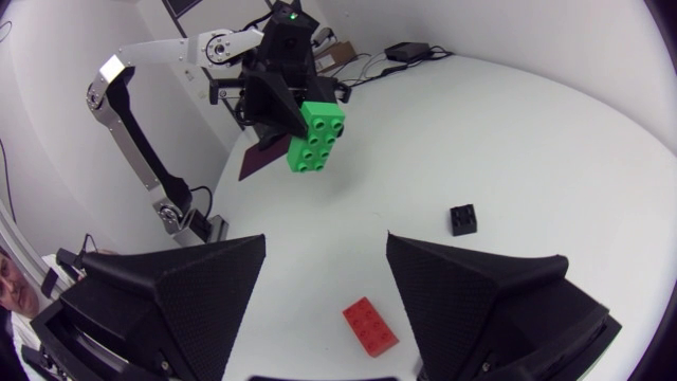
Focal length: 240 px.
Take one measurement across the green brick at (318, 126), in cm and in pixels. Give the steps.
Physical size ≈ 6.4 cm
Opposite edges: (305, 171), (326, 102)
Size in the image = √((326 − 305)² + (171 − 102)²) = 72 px
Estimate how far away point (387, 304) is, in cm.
23.5
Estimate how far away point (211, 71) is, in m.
2.350
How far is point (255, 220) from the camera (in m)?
0.491
